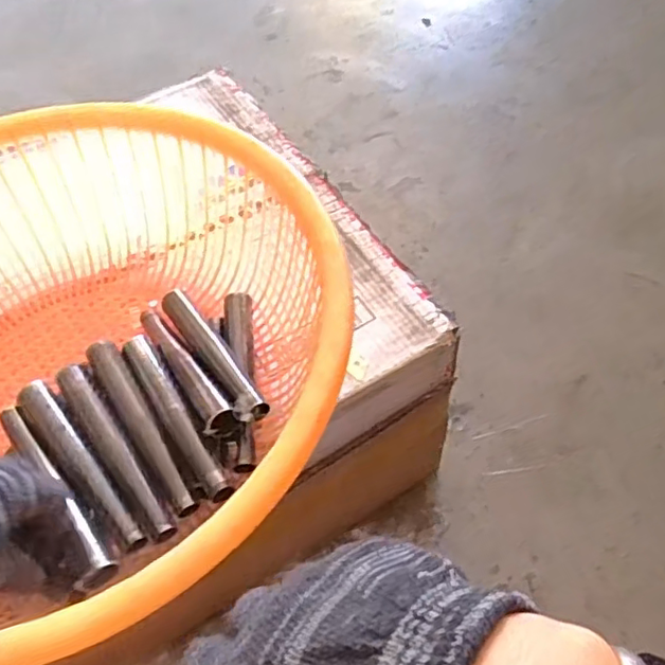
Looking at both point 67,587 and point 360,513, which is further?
point 360,513

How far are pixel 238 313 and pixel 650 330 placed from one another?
56.4 centimetres

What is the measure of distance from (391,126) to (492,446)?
570 millimetres

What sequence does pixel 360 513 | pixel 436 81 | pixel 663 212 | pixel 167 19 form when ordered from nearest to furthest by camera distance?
1. pixel 360 513
2. pixel 663 212
3. pixel 436 81
4. pixel 167 19

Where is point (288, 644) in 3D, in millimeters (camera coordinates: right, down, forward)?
(-14, 102, 211)

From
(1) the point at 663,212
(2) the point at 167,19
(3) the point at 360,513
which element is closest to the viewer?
(3) the point at 360,513

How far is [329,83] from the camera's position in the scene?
114.5 cm

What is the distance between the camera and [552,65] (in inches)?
43.96

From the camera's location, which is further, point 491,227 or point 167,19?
point 167,19

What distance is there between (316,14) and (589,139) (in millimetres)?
641

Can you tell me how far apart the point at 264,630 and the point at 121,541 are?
0.708 feet

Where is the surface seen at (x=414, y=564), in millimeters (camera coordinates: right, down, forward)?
(29, 82, 227)

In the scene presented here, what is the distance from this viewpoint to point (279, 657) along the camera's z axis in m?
0.210

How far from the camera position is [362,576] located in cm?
22.6

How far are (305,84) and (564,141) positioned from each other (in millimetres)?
460

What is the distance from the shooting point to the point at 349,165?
1034mm

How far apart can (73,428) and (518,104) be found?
897 millimetres

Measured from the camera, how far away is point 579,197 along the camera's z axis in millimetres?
906

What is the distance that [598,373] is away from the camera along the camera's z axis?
80.5 cm

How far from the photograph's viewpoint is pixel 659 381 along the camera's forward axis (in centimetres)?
80.2

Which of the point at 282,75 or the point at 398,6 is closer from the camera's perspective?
the point at 282,75

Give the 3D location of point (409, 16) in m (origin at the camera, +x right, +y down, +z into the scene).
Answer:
(0.152, -0.625, 1.278)

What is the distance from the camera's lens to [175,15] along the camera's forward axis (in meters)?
1.298
